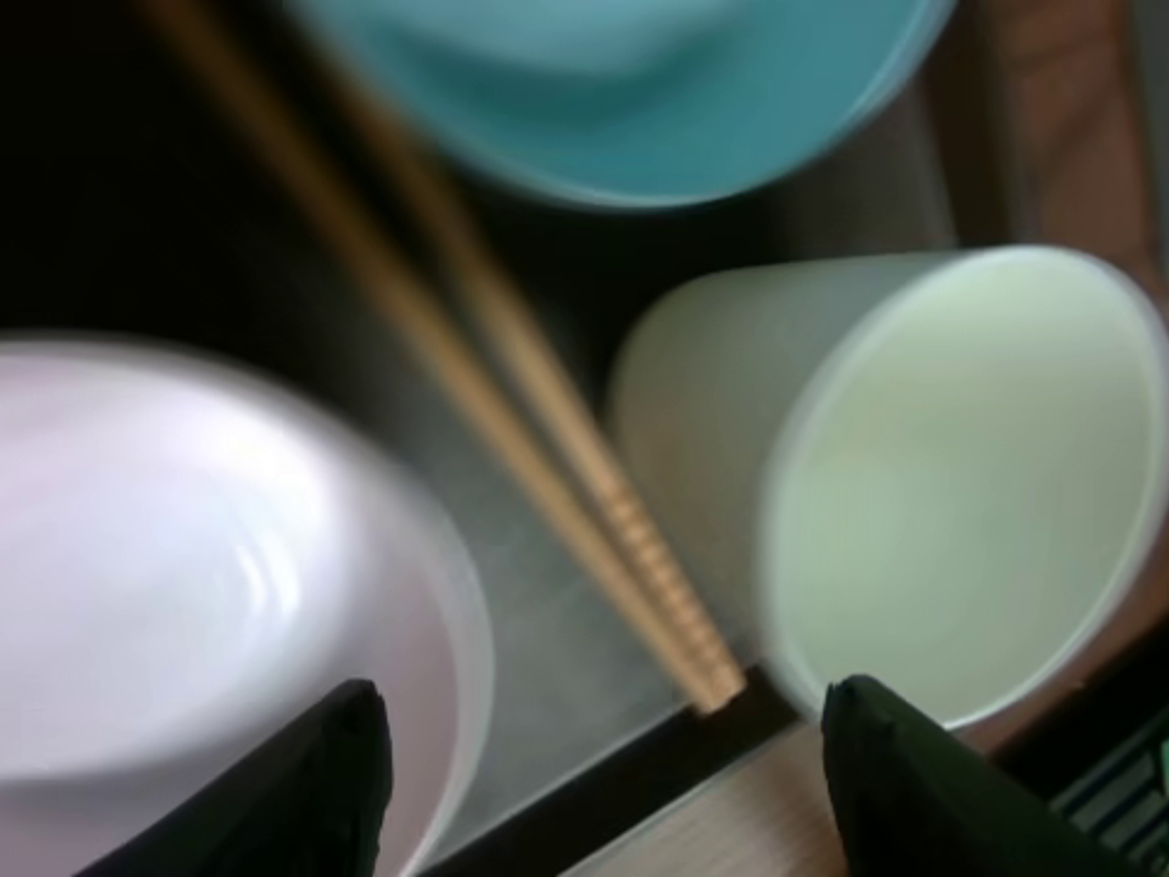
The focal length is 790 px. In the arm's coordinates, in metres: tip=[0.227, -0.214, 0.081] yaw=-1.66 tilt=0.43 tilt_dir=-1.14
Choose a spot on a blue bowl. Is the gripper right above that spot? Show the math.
Blue bowl: at (668, 137)
Going straight down, the gripper lands at: (446, 499)
Offset right in the image ~ 0.037 m
Offset up in the image ~ 0.075 m
Image right, in the arm's axes = (cos(yaw), sin(yaw)) = (cos(-1.66), sin(-1.66)) = (-0.089, -0.996)
Image up, in the arm's axes = (-sin(yaw), cos(yaw)) = (0.996, -0.089)
Move = offset right * image right + offset up * image up = 0.037 * (-0.089, -0.996) + 0.075 * (0.996, -0.089) = (0.071, -0.044) m
New position = tip + move = (0.227, -0.214) + (0.071, -0.044) = (0.298, -0.258) m
Length of the move = sqrt(0.071**2 + (-0.044)**2) = 0.084 m
Lined up (within 0.02 m)? 0.084 >= 0.02, so no
